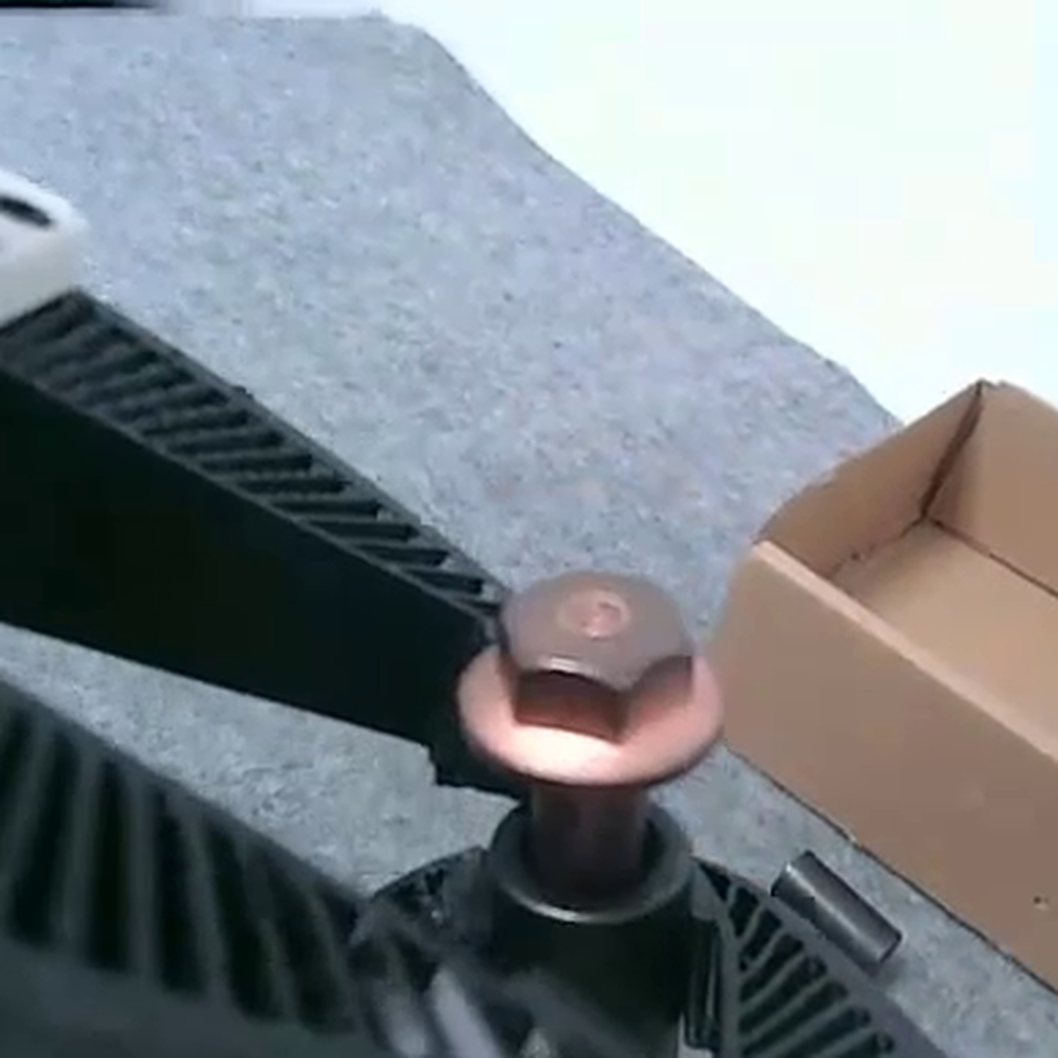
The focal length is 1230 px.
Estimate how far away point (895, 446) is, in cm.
42.7
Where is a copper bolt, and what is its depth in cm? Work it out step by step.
Pixel: (594, 698)
Opposite edges: (510, 770), (709, 666)
Span in pixels = √((709 - 510)² + (770 - 666)²) = 225 px
Real span ≈ 1.8 cm
Distance = focal length × real span / span in pixels = 1230 × 1.8 / 225 = 9.8 cm
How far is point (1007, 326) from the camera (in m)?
0.529
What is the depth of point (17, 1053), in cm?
6.1
